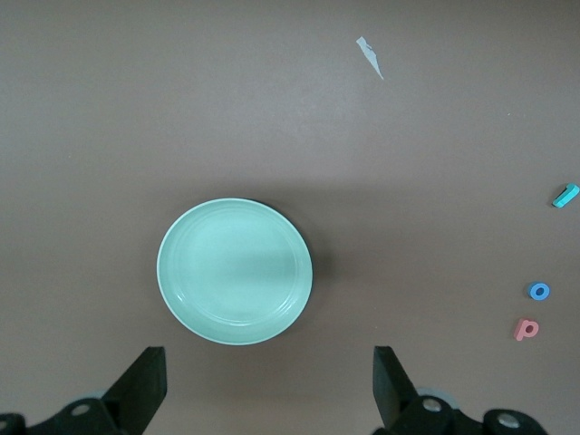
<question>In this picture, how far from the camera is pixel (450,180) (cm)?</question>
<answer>~44.2 centimetres</answer>
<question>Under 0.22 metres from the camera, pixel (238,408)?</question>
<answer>no</answer>
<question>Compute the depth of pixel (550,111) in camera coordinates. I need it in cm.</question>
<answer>~42.1 centimetres</answer>
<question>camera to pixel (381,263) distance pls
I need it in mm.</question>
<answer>~467 millimetres</answer>
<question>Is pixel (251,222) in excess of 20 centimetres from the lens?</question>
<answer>yes</answer>
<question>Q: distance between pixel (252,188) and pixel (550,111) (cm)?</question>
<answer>~37.6 centimetres</answer>
